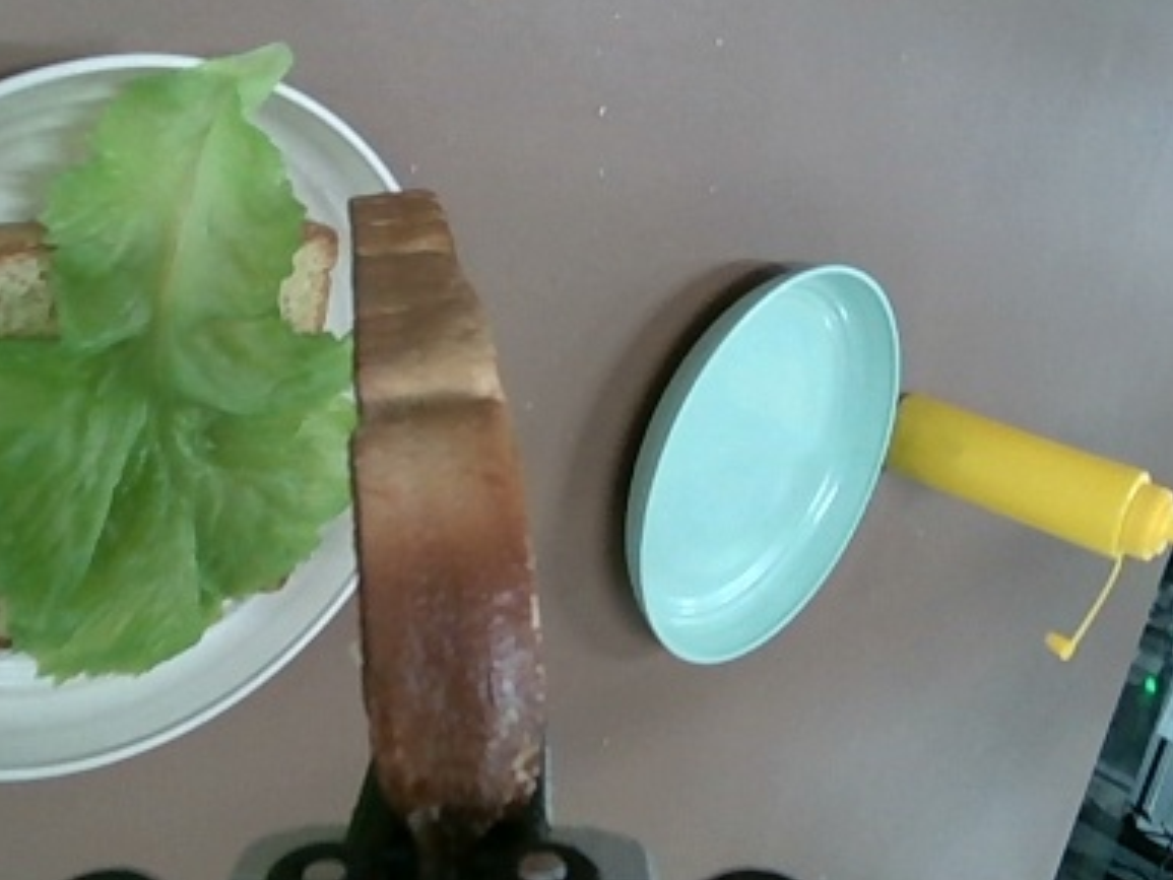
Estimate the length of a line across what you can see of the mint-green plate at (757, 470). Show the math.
Actual size ≈ 19.9 cm
Edges: (682, 657), (838, 267)
Size in the image = √((838 − 682)² + (657 − 267)²) = 420 px
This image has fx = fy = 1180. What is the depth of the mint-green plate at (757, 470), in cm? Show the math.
Depth = focal length × actual size ÷ size in the image = 1180 × 19.9 ÷ 420 = 55.9 cm
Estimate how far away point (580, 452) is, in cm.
49.2
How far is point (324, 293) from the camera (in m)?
0.352
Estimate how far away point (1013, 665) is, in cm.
102.4
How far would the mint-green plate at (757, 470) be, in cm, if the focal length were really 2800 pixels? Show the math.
Depth = focal length × actual size ÷ size in the image = 2800 × 19.9 ÷ 420 = 132.7 cm
